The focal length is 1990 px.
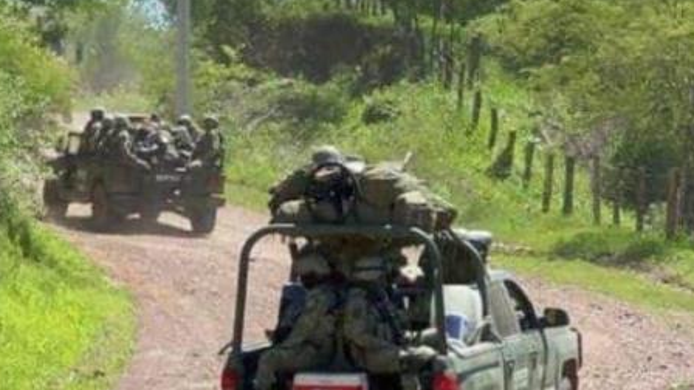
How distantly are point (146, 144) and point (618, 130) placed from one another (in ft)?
40.7

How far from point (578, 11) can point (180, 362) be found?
70.9 ft

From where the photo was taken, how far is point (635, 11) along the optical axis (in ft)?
131

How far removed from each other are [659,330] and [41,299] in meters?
8.10

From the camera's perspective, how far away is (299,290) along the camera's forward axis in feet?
45.1

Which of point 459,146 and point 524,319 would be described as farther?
point 459,146

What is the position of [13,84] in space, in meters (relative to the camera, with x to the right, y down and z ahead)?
(-4.39, -1.45, 26.03)

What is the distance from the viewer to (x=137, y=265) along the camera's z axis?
3136 cm

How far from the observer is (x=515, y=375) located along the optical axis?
1459cm

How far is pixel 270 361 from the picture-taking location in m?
13.3

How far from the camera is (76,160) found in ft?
119

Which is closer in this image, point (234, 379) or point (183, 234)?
point (234, 379)

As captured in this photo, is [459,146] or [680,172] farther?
[459,146]

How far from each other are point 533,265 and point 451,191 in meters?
10.4

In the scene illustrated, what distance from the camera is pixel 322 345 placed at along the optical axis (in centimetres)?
1332

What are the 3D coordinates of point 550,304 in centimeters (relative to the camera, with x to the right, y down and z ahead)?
(288, 154, 2840)

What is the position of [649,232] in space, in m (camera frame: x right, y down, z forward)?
(5.67, 0.71, 37.61)

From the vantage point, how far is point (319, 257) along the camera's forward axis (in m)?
13.7

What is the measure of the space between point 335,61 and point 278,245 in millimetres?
26603

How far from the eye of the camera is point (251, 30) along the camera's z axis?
65.0 metres

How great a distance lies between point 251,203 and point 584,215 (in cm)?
756

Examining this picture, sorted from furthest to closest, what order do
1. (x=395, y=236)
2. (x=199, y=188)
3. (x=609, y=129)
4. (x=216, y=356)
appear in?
(x=609, y=129) → (x=199, y=188) → (x=216, y=356) → (x=395, y=236)

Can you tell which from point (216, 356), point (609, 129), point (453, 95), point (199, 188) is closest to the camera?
point (216, 356)
